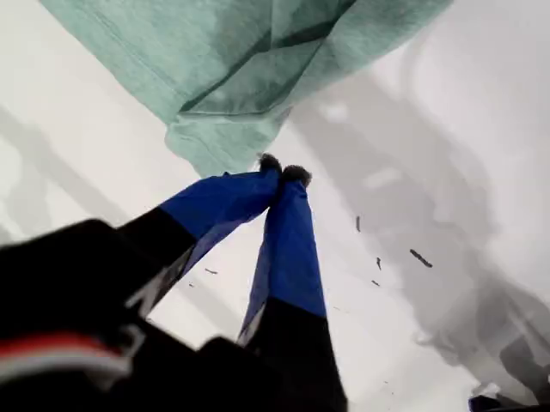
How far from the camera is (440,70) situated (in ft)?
0.613

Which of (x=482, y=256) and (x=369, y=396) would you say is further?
(x=369, y=396)

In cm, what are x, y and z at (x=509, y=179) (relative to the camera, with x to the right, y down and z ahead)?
(11.2, -1.3, 20.1)

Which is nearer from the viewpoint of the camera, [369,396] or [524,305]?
[524,305]

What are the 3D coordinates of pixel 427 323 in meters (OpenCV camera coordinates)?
(0.098, 0.074, 0.267)

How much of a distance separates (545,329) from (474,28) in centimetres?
17.1

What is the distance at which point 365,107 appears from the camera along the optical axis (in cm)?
20.8

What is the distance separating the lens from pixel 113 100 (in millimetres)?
264

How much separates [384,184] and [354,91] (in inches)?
2.10

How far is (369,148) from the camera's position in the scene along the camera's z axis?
0.218 metres

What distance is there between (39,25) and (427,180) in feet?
0.790

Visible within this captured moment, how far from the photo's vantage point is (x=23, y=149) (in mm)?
322

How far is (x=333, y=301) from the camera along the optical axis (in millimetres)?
287

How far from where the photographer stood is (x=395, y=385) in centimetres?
31.1

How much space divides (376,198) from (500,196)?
59mm

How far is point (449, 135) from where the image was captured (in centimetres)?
20.0

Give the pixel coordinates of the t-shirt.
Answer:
(232, 77)
